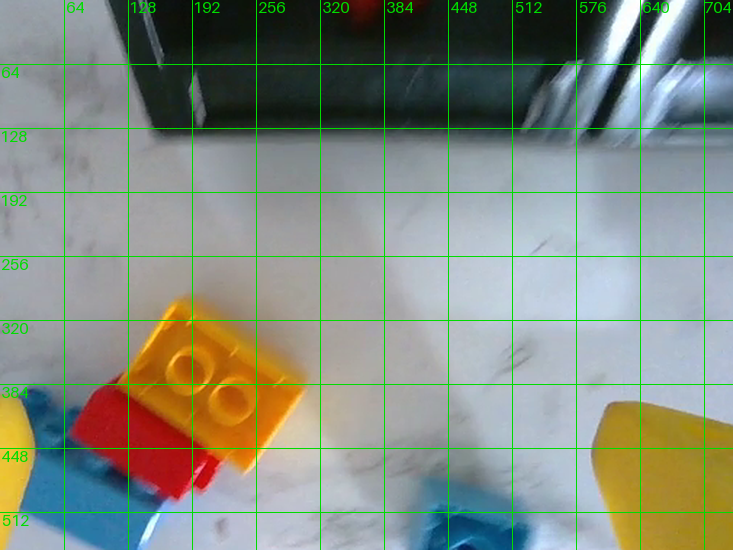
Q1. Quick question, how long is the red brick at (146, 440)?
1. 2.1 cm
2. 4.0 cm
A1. 2

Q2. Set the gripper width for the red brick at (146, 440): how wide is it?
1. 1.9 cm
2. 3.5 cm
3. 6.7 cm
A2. 1

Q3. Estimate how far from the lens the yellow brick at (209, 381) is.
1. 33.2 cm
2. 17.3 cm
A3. 2

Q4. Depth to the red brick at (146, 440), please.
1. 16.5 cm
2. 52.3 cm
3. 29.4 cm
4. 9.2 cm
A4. 1

